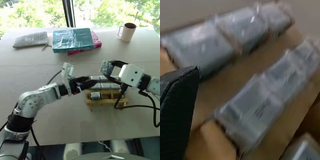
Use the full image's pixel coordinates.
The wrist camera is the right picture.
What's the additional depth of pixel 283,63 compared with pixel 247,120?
The front-to-back separation from pixel 247,120 back to pixel 283,63 is 5 centimeters.
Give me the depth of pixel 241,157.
From where the picture was taken, pixel 241,157 is about 14 centimeters away.
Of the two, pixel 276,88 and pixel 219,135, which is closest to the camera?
From the camera's viewpoint, the closer of pixel 276,88 and pixel 219,135 is pixel 219,135.
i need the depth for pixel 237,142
The range from the camera to pixel 237,142 is 14 centimeters.
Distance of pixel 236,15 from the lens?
From where the picture was taken, pixel 236,15 is about 19 centimeters away.
